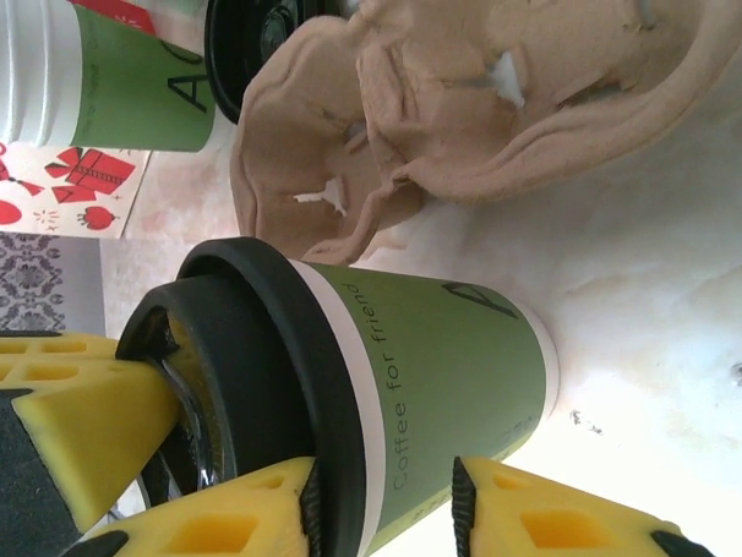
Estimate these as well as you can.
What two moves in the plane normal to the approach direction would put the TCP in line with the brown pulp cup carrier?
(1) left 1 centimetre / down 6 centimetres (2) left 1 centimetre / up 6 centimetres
2
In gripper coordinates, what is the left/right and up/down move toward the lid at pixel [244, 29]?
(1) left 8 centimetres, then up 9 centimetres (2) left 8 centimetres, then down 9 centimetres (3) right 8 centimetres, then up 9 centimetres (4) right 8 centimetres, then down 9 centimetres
1
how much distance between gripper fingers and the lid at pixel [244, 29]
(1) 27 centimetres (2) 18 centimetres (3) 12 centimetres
1
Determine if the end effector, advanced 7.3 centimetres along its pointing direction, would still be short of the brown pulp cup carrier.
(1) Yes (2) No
1
